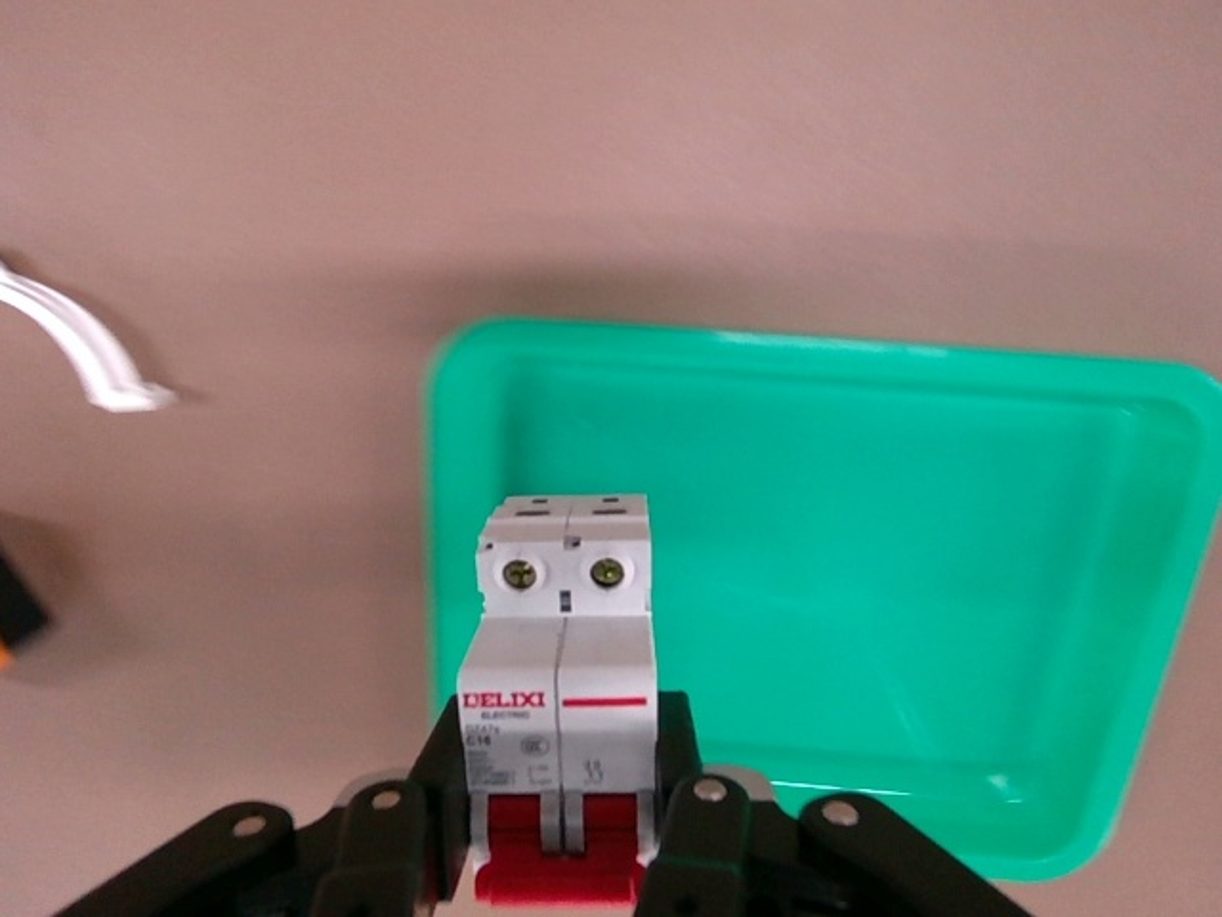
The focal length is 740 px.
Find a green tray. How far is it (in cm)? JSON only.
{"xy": [927, 553], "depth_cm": 34.7}
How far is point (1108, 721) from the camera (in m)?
0.338
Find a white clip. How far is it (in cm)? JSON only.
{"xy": [111, 383], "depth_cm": 32.9}
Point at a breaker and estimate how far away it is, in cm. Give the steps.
Location: (558, 679)
Endpoints: (461, 699), (655, 699)
Apparent span = 655 - 461 = 194 px
Actual span: about 3.5 cm
Depth = focal length * actual span / apparent span = 740 * 3.5 / 194 = 13.4 cm
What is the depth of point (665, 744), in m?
0.135
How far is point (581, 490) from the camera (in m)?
0.349
